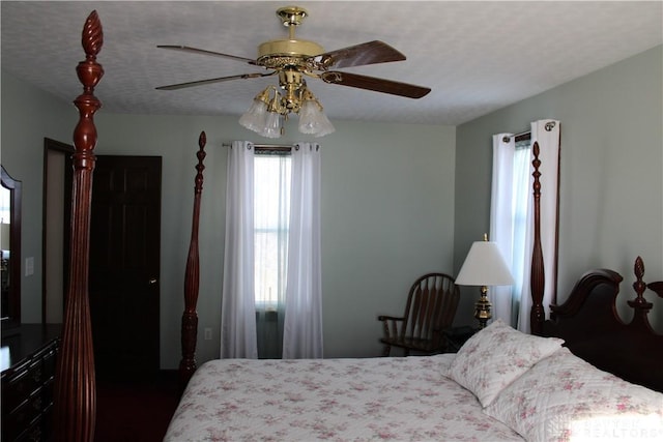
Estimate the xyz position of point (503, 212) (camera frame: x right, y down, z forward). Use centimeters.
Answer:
(129, -6, 424)

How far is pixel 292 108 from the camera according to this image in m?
2.49

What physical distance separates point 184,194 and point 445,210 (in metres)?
2.44

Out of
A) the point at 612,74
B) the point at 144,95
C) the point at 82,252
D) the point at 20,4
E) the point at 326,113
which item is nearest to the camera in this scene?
the point at 82,252

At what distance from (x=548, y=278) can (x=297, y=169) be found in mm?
2368

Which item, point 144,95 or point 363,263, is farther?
point 363,263

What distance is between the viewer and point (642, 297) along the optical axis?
2.64 meters

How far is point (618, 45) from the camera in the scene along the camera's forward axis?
2760mm

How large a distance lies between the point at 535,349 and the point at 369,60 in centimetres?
160

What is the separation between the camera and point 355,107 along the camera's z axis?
15.0 ft

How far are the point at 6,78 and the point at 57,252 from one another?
1.78 meters

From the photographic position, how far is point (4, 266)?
339 centimetres

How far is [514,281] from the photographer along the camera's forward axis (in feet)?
12.5

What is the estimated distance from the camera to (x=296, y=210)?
5020 mm

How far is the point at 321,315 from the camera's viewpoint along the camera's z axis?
16.7 feet

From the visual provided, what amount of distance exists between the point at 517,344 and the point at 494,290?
1449 millimetres

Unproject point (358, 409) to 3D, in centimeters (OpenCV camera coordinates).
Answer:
(13, 87, 262)

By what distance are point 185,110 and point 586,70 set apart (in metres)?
3.09

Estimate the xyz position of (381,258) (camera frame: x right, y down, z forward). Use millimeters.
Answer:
(474, 352, 5340)

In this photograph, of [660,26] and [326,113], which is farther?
[326,113]

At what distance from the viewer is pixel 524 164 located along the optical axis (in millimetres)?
4047

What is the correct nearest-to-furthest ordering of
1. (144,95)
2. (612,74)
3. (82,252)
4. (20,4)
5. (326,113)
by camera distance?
(82,252) → (20,4) → (612,74) → (144,95) → (326,113)
